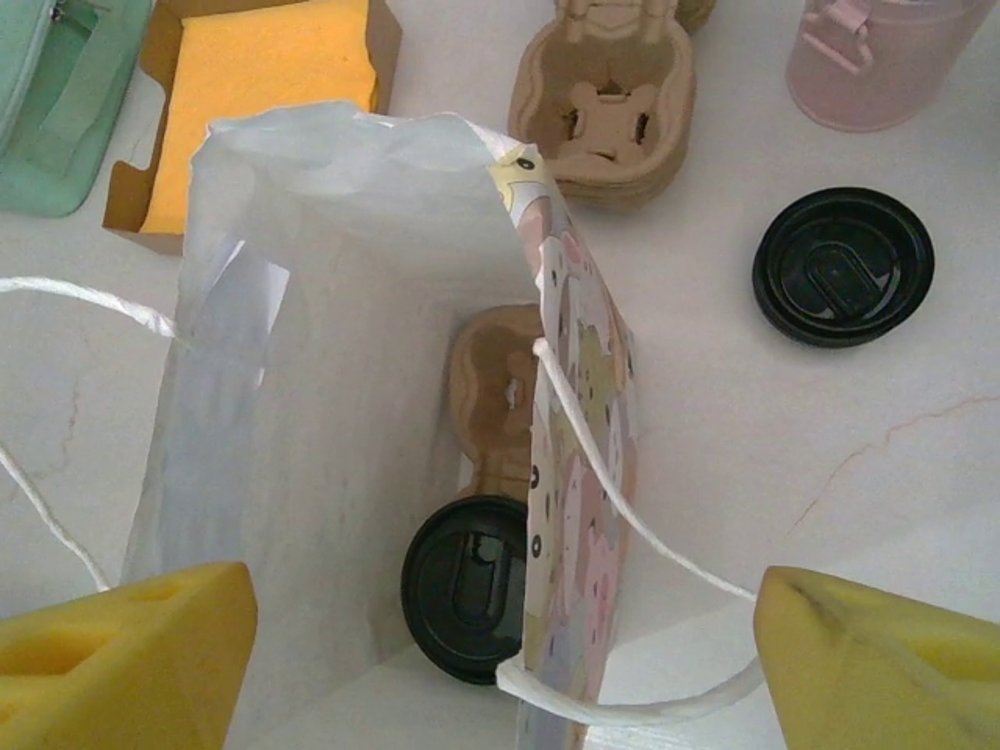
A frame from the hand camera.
<question>How far forward along the approach axis does the takeout coffee at [477, 588] sit relative to the gripper's fingertips in centimetres? Reply in plain English.</question>
<answer>The fingertips would come level with the takeout coffee at [477, 588] after a forward move of 14.9 cm.</answer>
<question>Tell me the sideways offset of the open paper bag at [313, 311] relative to the end effector. Answer in centimetres. Reply in plain English.</question>
<answer>In the left-right direction, the open paper bag at [313, 311] is displaced from the claw by 8.1 cm to the left.</answer>
<question>How far do I need to slide sideways to line up with the takeout coffee at [477, 588] in centimetres? Reply in plain English.</question>
<answer>The side-to-side move that centers the gripper on the takeout coffee at [477, 588] is 1.2 cm to the left.</answer>
<question>how far forward along the approach axis is the open paper bag at [313, 311] relative to the finger tips
Answer in centimetres. Reply in plain English.</question>
<answer>Looking down the gripper's axis, the fingertips are behind the open paper bag at [313, 311] by 17.4 cm.</answer>
<question>How far must the fingertips go to be at the brown cardboard cup carrier at [492, 375] in centimetres? Reply in plain English.</question>
<answer>Measured at the fingertips, my distance to the brown cardboard cup carrier at [492, 375] is 31.8 cm.</answer>
